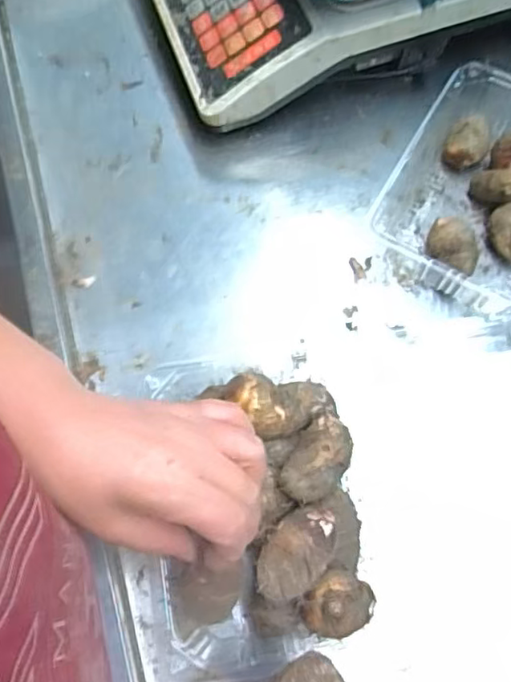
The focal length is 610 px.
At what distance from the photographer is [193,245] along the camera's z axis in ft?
1.48

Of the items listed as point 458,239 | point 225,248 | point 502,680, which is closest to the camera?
point 502,680

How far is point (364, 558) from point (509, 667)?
0.322 feet

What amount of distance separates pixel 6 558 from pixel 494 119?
1.440ft

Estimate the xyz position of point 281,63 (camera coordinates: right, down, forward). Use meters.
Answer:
(0.018, -0.197, 0.428)

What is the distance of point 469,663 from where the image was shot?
35.8 cm

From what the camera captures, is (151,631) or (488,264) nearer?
(151,631)

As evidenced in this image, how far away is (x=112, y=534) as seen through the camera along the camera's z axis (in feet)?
0.97

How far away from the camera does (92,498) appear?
277mm

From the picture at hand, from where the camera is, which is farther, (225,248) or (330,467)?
(225,248)

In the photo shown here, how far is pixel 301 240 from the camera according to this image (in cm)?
45.1

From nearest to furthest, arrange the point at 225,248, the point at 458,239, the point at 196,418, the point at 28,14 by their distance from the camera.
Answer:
the point at 196,418 < the point at 458,239 < the point at 225,248 < the point at 28,14

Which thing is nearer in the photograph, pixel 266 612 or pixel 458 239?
pixel 266 612

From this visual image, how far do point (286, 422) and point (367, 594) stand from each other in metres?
0.10

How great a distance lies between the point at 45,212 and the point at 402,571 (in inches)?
13.98

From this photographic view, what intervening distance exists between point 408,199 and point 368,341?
120mm

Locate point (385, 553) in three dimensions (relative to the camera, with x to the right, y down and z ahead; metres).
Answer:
(0.082, 0.134, 0.388)

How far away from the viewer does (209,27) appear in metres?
0.47

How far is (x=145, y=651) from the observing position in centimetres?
36.0

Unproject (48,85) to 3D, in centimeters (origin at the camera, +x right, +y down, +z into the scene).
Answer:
(-17.6, -21.7, 51.0)

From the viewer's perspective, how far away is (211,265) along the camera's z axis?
446mm

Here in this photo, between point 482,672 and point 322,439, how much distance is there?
16.6 centimetres

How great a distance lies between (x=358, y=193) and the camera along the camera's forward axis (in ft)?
1.52
